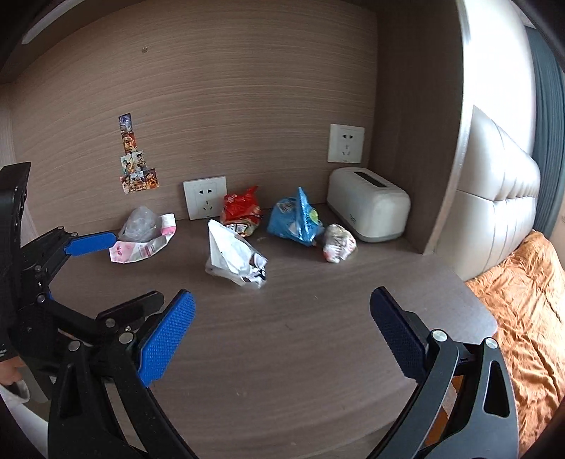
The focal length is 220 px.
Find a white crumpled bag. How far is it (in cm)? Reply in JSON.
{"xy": [233, 259], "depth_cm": 24.5}
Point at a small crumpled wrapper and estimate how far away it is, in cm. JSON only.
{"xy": [338, 243], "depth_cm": 31.3}
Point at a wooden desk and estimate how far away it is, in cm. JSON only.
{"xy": [300, 335], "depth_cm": 22.0}
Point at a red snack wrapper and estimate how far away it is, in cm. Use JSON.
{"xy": [241, 210], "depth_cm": 37.1}
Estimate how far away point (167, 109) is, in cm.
30.2
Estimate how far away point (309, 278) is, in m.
0.30
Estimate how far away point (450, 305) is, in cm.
23.5
